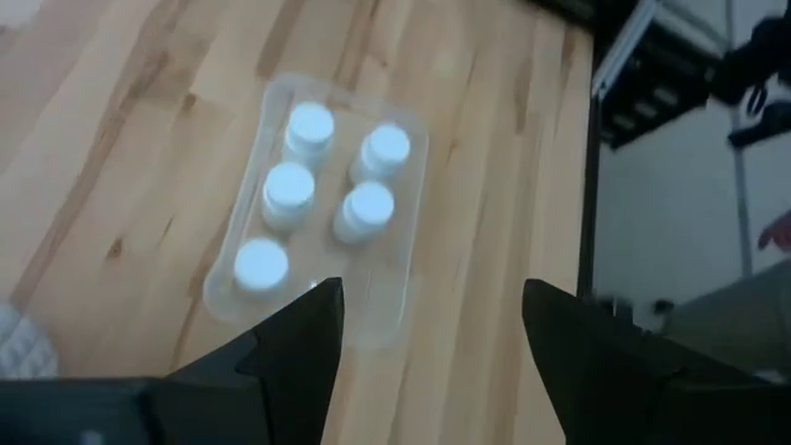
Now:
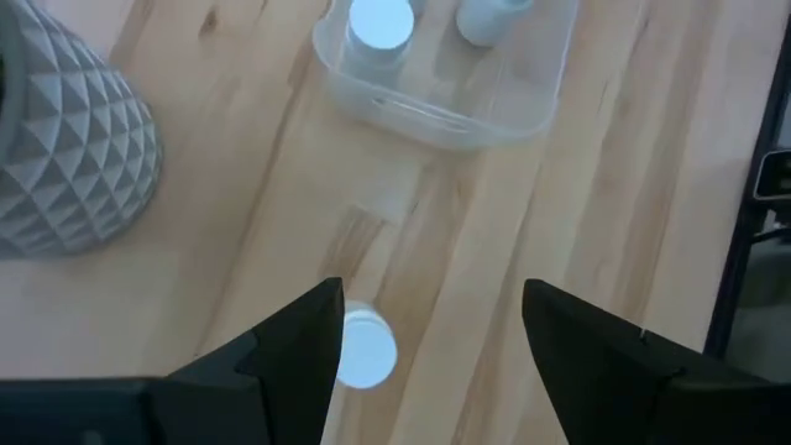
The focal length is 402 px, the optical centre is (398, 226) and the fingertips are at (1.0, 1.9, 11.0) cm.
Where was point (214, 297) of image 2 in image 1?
out of view
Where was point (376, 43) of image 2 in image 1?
[256, 284]
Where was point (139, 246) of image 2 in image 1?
out of view
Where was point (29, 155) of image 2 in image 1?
out of view
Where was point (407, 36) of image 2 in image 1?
[282, 274]
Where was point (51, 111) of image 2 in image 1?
out of view
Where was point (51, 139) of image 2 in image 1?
out of view
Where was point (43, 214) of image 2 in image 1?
out of view
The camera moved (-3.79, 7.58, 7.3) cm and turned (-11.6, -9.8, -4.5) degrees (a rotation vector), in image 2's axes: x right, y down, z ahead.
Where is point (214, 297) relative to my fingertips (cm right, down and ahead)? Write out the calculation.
Match in image 1: out of view, so can't triangulate
Estimated depth ≈ 26.8 cm
Right of the camera = (x - centre x) * depth / focal length = (214 - 398) * 26.8 / 402 = -12.3 cm
Down from the camera = (y - centre y) * depth / focal length = (297 - 226) * 26.8 / 402 = 4.7 cm
From the fingertips = (right, down, depth) - fingertips = (-12.3, 4.7, 26.8) - (1.0, 1.9, 11.0) = (-13.3, 2.8, 15.8) cm
Would the fingertips close on that exact spot? no
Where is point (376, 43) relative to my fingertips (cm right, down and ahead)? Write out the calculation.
Match in image 1: (256, 284)
Lens distortion: small
Corrected for the turn = (256, 284) rotated by (11.6, 9.8, 4.5) degrees = (330, 193)
Shift in y = 193 - 43 = 150 px
Pixels from centre = 193 - 226 = -33 px
Depth = (focal length * move down - pixels from centre * move ahead) / shift = (402 * 7.58 - (-33) * 7.3) / 150 = (3047.16 - (-240.9)) / 150 = 3288.06 / 150 = 21.9 cm
Right of the camera = (x - centre x) * depth / focal length = (376 - 398) * 21.9 / 402 = -1.2 cm
Down from the camera = (y - centre y) * depth / focal length = (43 - 226) * 21.9 / 402 = -10.0 cm
From the fingertips = (right, down, depth) - fingertips = (-1.2, -10.0, 21.9) - (1.0, 1.9, 11.0) = (-2.2, -11.9, 10.9) cm
Would the fingertips close on that exact spot? no
